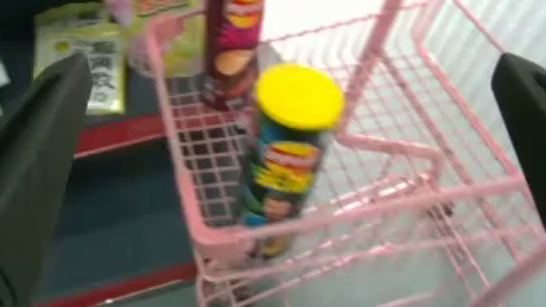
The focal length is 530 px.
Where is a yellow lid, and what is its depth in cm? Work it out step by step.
Pixel: (299, 91)
Endpoints: (258, 83), (340, 111)
Size in pixels = √((340 − 258)² + (111 − 83)²) = 87 px
Actual size ≈ 6.3 cm
Distance from the camera = focal length × actual size ÷ size in pixels = 530 × 6.3 ÷ 87 = 38.4 cm
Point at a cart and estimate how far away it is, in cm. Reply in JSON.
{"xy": [390, 298], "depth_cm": 106.1}
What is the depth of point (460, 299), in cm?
106.7
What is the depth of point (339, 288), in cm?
106.1
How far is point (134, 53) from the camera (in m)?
0.783
